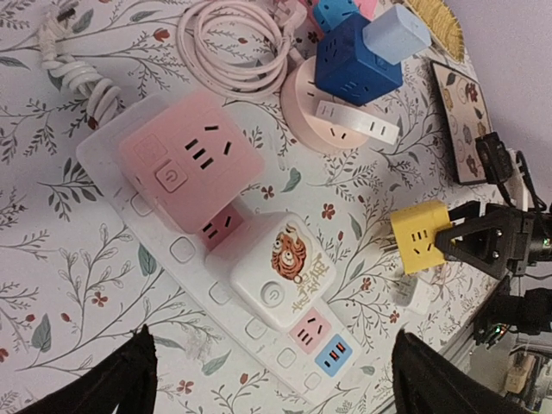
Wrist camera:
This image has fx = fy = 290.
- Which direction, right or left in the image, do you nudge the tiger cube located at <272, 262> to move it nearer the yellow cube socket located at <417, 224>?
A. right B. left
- A
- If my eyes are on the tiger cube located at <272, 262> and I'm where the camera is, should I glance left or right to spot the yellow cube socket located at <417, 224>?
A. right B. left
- A
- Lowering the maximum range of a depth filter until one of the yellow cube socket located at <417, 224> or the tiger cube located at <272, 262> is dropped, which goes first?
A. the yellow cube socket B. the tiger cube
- A
